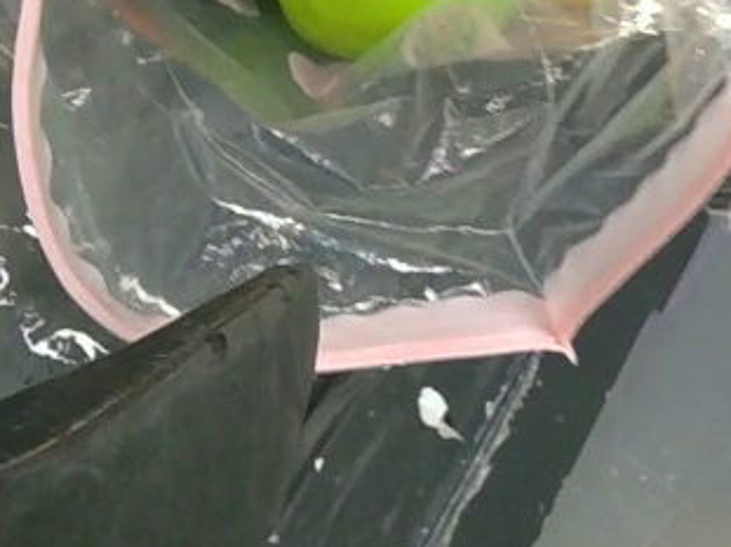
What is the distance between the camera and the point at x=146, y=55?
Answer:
30.3 centimeters
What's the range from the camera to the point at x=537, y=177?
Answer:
22.5 centimeters
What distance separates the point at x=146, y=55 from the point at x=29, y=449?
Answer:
22.9 centimeters
